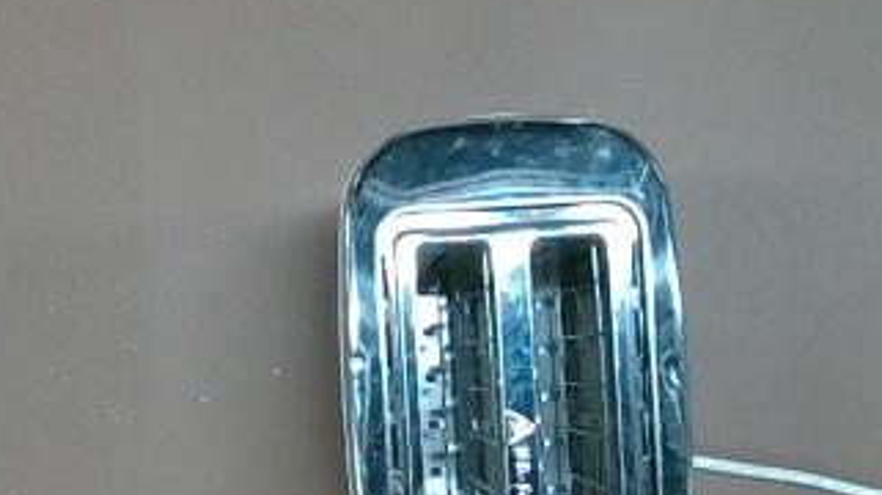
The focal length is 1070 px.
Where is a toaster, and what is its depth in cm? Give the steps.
Position in the image: (517, 411)
Endpoints: (344, 404), (684, 387)
Size in the image = sqrt((684 - 344)^2 + (404 - 387)^2) = 340 px
Actual size ≈ 15.4 cm
Depth = focal length * actual size / size in the image = 1070 * 15.4 / 340 = 48.5 cm
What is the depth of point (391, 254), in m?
0.473
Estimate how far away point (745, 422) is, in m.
0.652
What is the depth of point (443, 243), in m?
0.475
